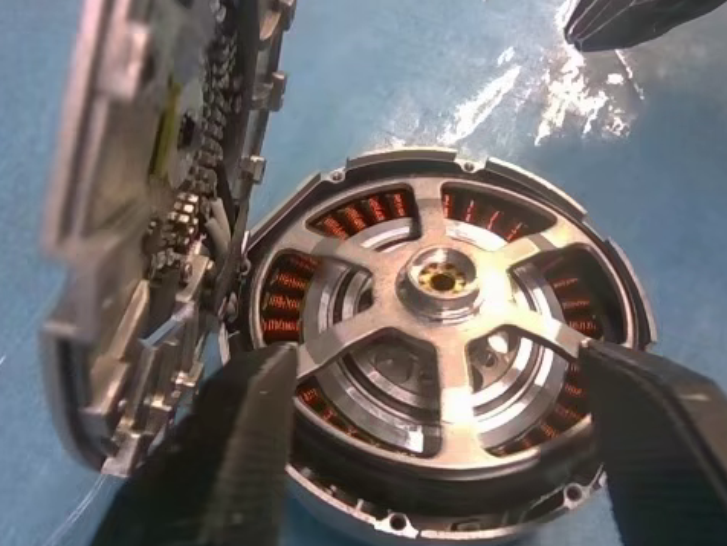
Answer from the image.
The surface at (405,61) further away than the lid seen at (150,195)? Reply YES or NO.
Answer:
YES.
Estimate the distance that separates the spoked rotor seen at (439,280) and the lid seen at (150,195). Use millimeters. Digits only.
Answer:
71
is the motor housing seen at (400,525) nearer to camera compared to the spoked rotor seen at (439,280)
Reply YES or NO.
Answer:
YES.
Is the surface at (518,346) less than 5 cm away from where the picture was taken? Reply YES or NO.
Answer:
NO.
